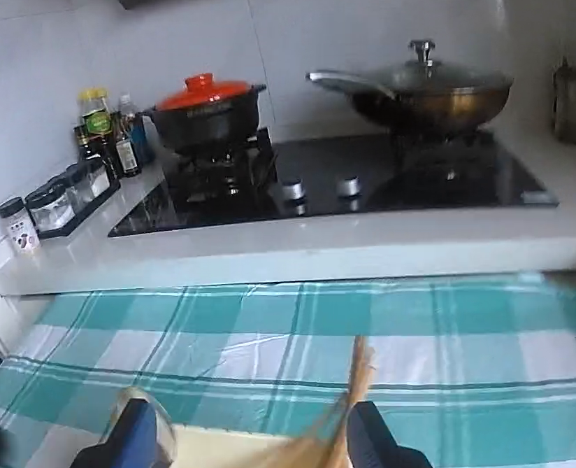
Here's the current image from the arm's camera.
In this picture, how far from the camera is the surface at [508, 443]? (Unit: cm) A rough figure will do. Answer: Looks like 31 cm.
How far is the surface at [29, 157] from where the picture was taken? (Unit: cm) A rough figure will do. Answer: I'd estimate 82 cm.
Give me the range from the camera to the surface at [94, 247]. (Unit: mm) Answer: Maybe 701 mm.
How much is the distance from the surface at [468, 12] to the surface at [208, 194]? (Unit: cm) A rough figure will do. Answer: Somewhere around 74 cm.
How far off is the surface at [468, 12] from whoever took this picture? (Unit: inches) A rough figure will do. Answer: Maybe 34 in.
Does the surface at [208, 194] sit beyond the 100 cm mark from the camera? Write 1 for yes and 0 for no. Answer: 0
